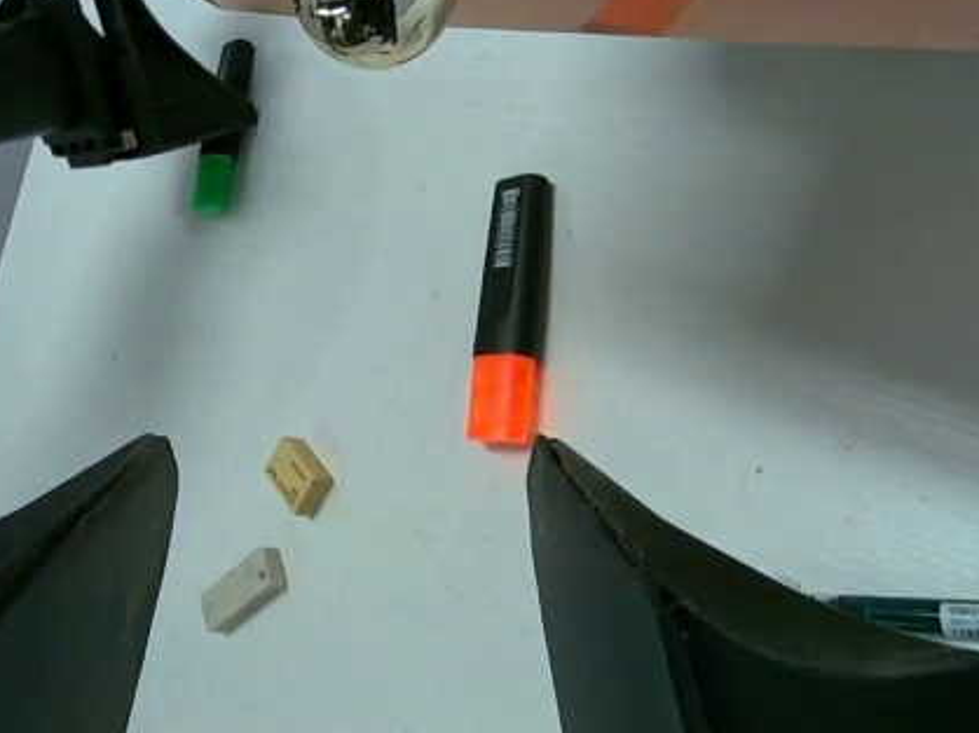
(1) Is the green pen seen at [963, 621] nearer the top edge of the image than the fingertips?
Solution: no
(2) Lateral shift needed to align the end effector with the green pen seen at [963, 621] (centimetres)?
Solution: 15.3 right
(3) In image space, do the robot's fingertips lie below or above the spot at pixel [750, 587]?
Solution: above
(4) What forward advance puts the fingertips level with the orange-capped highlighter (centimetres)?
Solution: 16.6
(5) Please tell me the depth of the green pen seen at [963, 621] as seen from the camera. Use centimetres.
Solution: 23.2
